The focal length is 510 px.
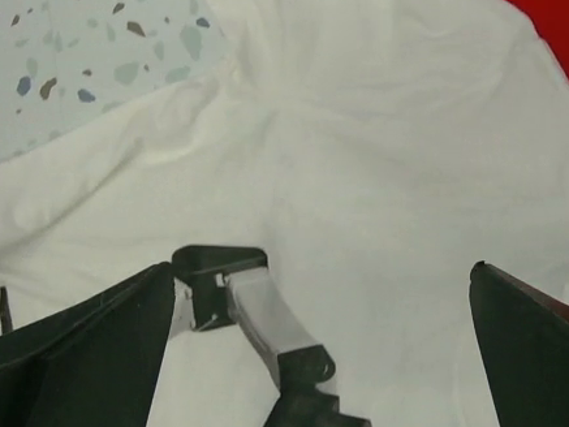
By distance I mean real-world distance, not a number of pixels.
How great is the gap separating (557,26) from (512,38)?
2.6 cm

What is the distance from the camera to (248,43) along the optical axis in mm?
368

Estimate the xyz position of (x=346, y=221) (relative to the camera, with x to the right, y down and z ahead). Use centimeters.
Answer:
(4.4, 0.6, 35.2)

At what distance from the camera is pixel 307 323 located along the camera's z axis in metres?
0.36

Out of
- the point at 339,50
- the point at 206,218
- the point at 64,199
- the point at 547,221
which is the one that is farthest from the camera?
the point at 64,199

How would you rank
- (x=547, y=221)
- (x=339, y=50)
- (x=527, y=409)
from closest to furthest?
1. (x=527, y=409)
2. (x=547, y=221)
3. (x=339, y=50)

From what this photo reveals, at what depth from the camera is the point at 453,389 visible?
33.5cm

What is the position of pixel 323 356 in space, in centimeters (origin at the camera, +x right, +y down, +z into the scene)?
(2.8, 10.0, 35.7)

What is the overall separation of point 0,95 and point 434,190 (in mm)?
348

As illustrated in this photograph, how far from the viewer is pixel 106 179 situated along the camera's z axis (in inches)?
15.84

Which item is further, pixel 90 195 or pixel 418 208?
pixel 90 195

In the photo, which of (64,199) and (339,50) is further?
(64,199)

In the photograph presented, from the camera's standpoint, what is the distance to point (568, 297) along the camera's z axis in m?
0.31

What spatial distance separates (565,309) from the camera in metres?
0.10

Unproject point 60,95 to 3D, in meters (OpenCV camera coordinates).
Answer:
(-0.174, -0.092, 0.412)

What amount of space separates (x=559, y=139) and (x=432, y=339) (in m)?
0.15

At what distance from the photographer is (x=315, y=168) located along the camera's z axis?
1.172 feet

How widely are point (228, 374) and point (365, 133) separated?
0.20 meters

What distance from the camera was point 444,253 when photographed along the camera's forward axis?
0.34m

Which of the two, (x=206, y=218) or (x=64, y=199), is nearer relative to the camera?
(x=206, y=218)

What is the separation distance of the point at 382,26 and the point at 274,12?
78 millimetres

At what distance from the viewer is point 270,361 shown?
37.0 cm

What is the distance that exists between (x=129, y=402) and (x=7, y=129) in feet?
1.23
